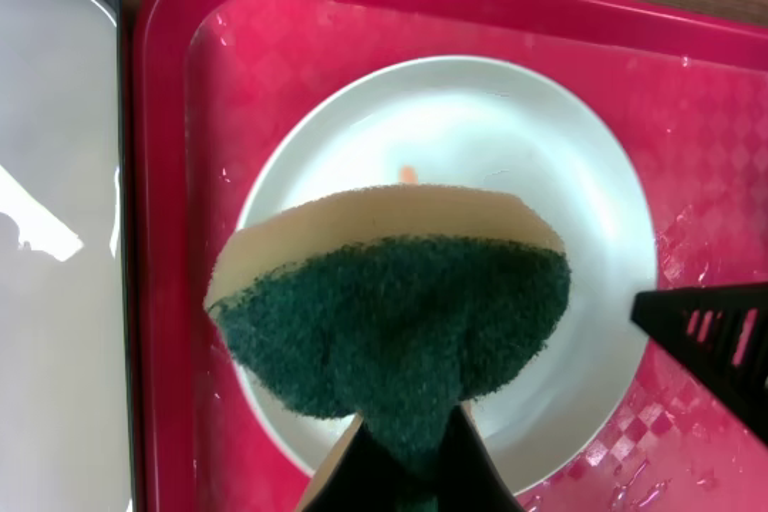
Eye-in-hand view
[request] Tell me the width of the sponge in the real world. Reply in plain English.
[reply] For the sponge, the width is 1.8 in.
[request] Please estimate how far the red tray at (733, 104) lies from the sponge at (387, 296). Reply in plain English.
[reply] The distance of the red tray at (733, 104) from the sponge at (387, 296) is about 10.5 in.
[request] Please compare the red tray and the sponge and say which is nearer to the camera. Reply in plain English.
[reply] Comparing how far the red tray and the sponge are from the camera, the nearer is the sponge.
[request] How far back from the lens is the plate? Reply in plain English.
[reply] The plate has a depth from the camera of 7.7 in.
